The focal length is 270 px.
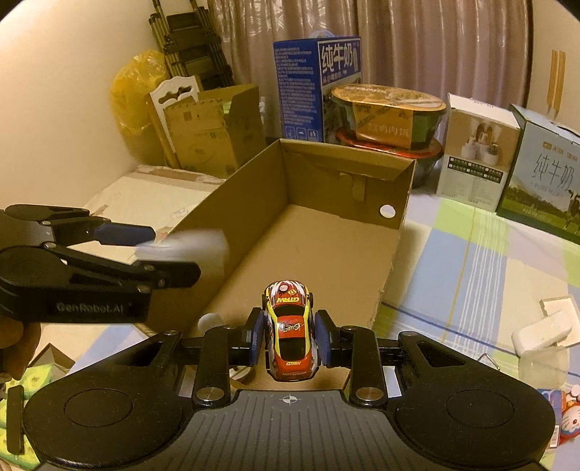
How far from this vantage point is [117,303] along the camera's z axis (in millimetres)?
103

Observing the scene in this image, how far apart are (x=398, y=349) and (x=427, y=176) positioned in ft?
1.61

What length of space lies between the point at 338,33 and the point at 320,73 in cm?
110.9

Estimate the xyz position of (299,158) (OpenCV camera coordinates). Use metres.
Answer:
(0.016, -0.143, 0.404)

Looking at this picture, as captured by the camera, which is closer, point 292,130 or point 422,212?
point 422,212

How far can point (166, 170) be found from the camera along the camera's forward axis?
130.9cm

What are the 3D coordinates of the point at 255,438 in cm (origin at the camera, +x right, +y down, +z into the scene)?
(-0.7, 3.7, 4.4)

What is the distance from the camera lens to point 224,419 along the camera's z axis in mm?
49

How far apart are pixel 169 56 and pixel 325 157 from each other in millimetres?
1520

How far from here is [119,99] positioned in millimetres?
1044

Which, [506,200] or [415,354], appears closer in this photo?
[415,354]

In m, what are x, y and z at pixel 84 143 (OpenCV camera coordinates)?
(-1.099, -0.573, 1.067)

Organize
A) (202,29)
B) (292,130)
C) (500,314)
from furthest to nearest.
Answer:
(202,29) → (292,130) → (500,314)

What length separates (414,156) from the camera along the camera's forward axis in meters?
0.41

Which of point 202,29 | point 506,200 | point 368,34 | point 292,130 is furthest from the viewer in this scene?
point 202,29

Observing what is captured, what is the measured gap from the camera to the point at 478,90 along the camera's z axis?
2.881 feet

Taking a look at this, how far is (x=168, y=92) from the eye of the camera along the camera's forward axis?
3.735ft

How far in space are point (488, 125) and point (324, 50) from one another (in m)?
0.31

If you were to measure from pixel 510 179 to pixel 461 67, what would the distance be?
1000mm

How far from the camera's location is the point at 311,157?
0.39 m

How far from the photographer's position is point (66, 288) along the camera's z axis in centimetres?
8.4

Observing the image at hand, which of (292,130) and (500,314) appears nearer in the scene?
(500,314)

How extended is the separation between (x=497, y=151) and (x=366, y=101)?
24.4cm
